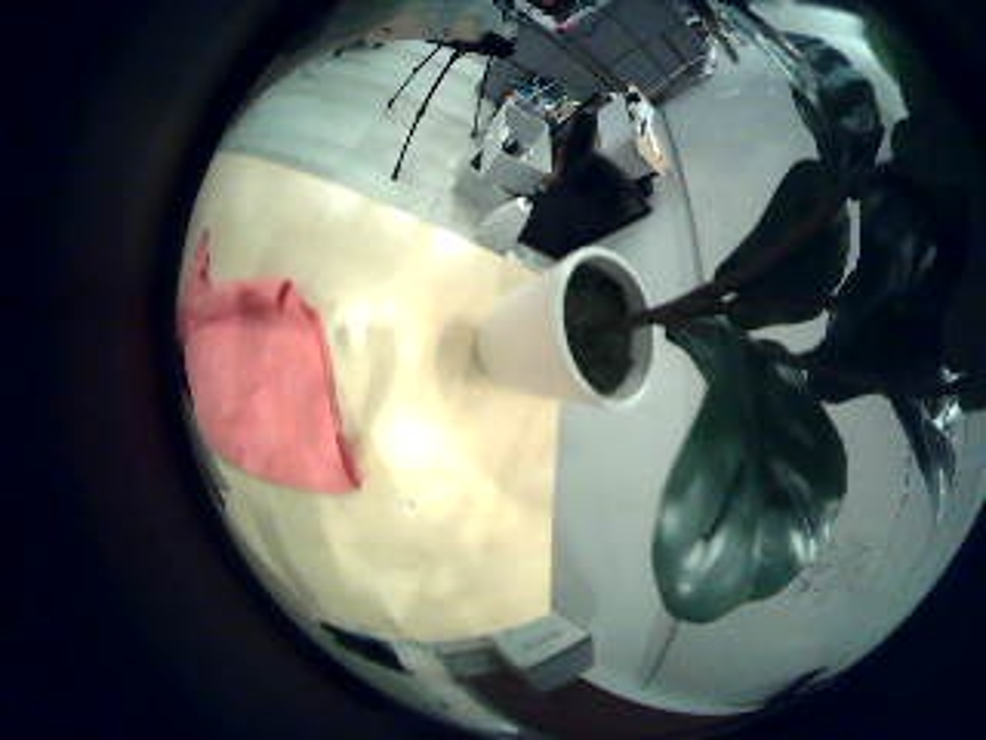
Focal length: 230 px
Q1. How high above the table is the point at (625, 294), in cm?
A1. 18.6 cm

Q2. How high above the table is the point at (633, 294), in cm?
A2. 19.7 cm

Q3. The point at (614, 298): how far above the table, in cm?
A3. 17.2 cm

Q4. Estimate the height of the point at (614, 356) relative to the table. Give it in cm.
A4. 15.7 cm

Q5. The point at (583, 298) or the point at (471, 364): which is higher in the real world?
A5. the point at (583, 298)

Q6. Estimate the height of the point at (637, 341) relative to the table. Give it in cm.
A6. 18.7 cm

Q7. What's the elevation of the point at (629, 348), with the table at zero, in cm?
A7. 17.6 cm

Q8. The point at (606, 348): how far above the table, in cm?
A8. 14.5 cm

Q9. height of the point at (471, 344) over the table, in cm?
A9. 0.0 cm

